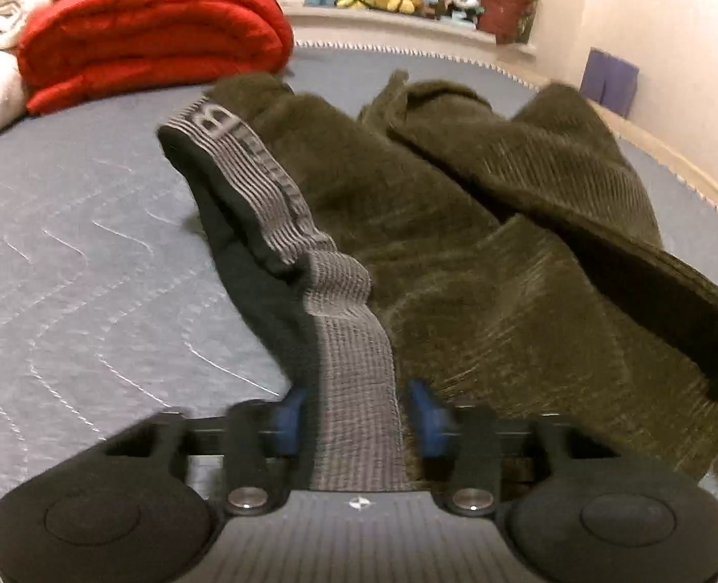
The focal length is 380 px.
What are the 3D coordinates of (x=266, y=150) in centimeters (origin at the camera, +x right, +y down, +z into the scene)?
(-6.1, -9.3, 23.3)

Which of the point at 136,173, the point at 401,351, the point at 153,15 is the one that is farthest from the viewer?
the point at 153,15

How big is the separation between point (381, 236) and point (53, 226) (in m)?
0.30

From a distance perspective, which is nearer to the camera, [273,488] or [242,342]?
[273,488]

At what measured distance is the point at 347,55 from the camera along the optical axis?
3.303ft

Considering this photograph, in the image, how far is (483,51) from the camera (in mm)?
1226

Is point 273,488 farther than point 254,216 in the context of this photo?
No

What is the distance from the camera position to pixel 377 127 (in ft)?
1.18

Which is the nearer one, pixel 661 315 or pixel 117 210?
pixel 661 315

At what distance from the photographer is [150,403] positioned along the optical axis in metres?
0.16

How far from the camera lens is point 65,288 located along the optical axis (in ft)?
0.68

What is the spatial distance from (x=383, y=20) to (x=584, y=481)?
57.09 inches

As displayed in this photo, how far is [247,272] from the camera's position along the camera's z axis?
21.5 cm

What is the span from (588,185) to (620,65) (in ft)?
3.86

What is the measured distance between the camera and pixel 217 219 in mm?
228

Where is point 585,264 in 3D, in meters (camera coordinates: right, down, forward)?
(0.159, -0.020, 0.233)

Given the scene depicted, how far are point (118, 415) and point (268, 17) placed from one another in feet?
2.55

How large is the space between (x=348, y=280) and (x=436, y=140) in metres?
0.18

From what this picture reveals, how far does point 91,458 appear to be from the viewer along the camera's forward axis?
0.200 ft

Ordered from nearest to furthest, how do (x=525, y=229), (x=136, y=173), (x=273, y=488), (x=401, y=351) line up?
(x=273, y=488)
(x=401, y=351)
(x=525, y=229)
(x=136, y=173)

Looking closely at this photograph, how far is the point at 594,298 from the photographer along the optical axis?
0.21 meters

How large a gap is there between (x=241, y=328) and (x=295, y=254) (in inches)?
2.04

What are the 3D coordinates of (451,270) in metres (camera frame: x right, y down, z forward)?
(0.056, -0.013, 0.224)
